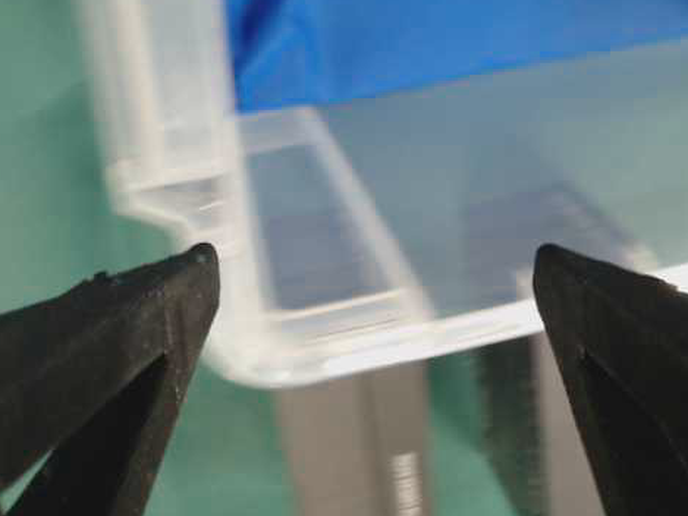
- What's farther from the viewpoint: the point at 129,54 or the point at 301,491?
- The point at 301,491
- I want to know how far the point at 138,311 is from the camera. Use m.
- 0.133 metres
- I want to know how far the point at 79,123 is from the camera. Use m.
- 0.350 metres
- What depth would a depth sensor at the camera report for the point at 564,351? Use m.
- 0.149 metres
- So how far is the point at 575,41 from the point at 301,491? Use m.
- 0.198 metres
